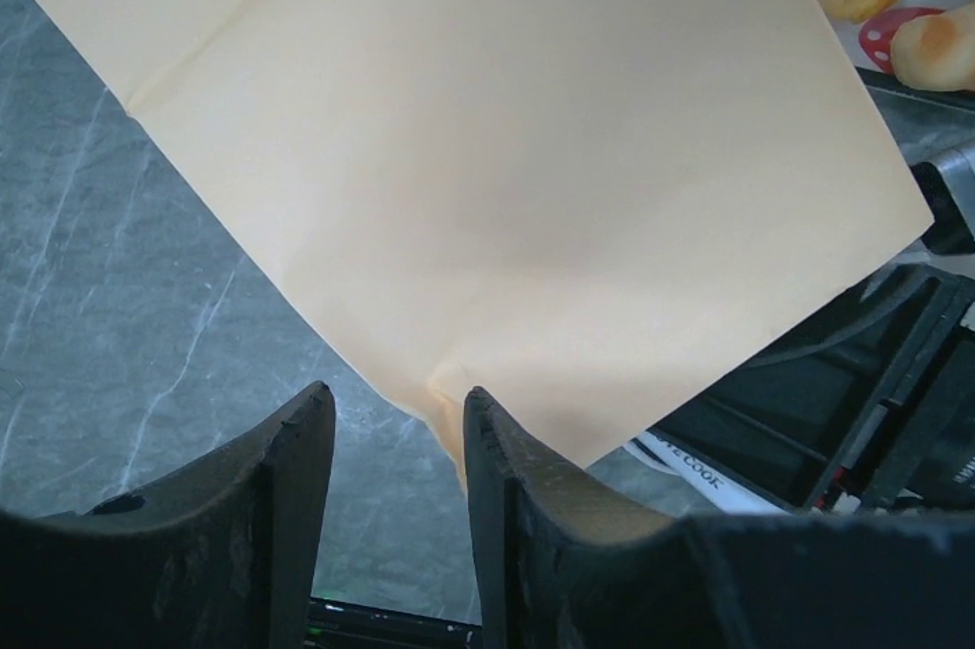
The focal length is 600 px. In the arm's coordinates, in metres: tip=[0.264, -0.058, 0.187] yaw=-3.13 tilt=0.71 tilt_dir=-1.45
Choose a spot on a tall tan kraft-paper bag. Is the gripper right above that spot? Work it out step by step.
Tall tan kraft-paper bag: at (551, 184)
Spot straight below the gripper: (426, 330)
Offset right in the picture ≈ 0.044 m
Offset up in the picture ≈ 0.053 m
Picture right, in the arm's axes = (cos(yaw), sin(yaw)) = (cos(-3.13), sin(-3.13)) = (-1.000, -0.012)
Picture up, in the arm's axes = (-sin(yaw), cos(yaw)) = (0.012, -1.000)
Move = offset right × picture right + offset up × picture up = 0.044 × (-1.000, -0.012) + 0.053 × (0.012, -1.000) = (-0.043, -0.054) m
Goal = tip + move = (0.264, -0.058) + (-0.043, -0.054) = (0.221, -0.112) m
Length of the move = √((-0.043)² + (-0.054)²) = 0.069 m
Lined up (within 0.02 m)? 0.069 ≥ 0.02, so no
